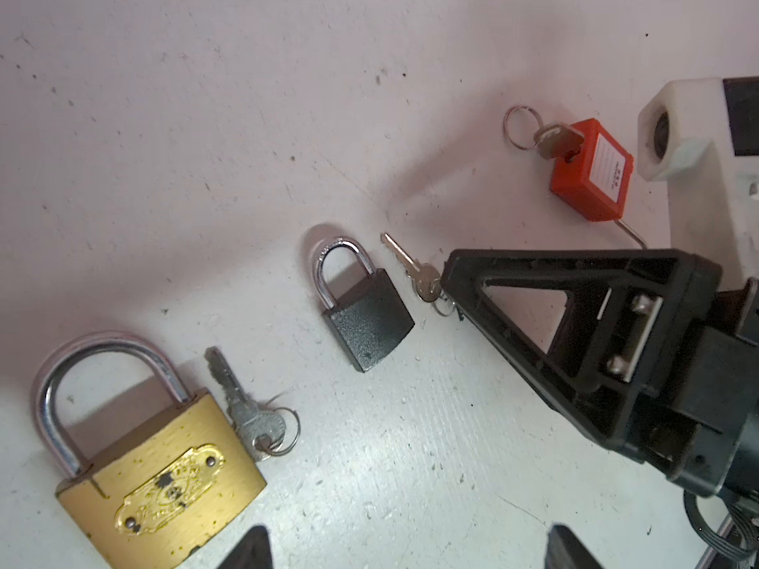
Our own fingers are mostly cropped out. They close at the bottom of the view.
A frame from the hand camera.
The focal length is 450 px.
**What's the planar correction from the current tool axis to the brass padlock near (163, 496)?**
left 7.5 centimeters; down 2.6 centimeters

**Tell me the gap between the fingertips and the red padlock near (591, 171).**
22.0 centimeters

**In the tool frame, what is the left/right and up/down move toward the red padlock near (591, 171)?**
right 10.5 centimeters; up 3.6 centimeters

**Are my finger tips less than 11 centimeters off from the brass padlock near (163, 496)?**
yep

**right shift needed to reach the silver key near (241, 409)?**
nope

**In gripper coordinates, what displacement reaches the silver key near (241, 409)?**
left 6.0 centimeters; down 2.1 centimeters; forward 7.1 centimeters

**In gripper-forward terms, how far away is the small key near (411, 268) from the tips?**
13.2 centimeters

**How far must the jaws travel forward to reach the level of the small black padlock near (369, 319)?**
10.0 centimeters

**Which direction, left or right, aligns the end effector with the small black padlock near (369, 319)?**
left

